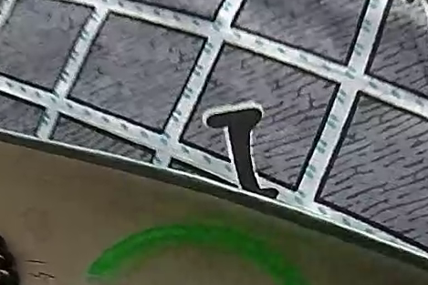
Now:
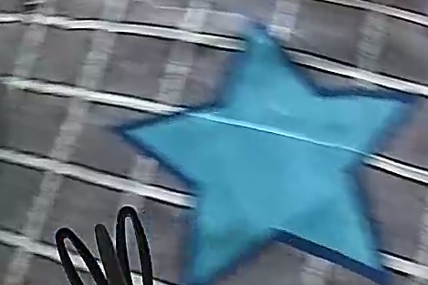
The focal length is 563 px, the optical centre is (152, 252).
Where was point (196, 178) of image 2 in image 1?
out of view
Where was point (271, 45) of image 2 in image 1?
out of view
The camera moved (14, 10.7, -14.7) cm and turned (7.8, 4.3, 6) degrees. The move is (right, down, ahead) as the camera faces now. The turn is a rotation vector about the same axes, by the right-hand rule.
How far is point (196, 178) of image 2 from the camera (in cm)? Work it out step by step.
Same point in image 1: out of view, so can't triangulate
Estimated depth ≈ 24.5 cm
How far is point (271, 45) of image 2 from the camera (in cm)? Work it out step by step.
Same point in image 1: out of view, so can't triangulate
Estimated depth ≈ 24.6 cm
